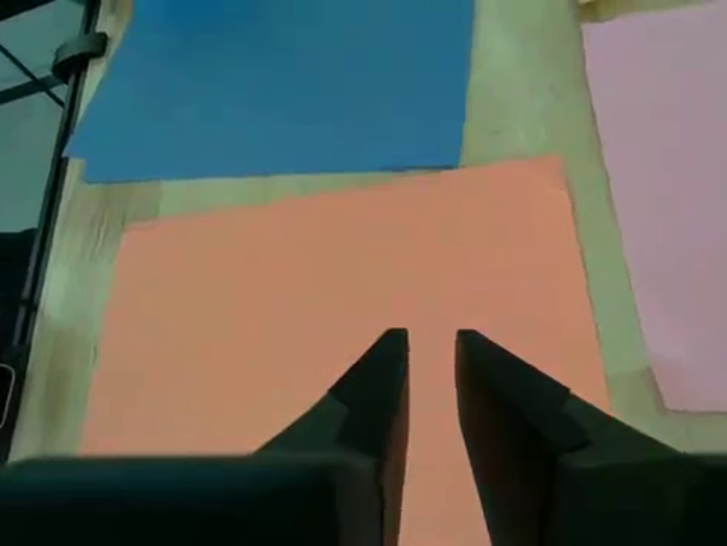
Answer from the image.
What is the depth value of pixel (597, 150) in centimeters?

26.5 cm from the camera.

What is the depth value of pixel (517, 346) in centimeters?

24.0 cm from the camera.

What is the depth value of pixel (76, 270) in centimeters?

36.3 cm from the camera.

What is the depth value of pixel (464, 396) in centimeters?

9.3 cm from the camera.

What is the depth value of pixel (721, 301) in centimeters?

21.7 cm from the camera.

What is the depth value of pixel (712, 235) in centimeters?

22.9 cm from the camera.

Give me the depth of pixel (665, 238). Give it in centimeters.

Maybe 23.6 cm.

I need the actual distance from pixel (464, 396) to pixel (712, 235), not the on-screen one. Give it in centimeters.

About 20.8 cm.

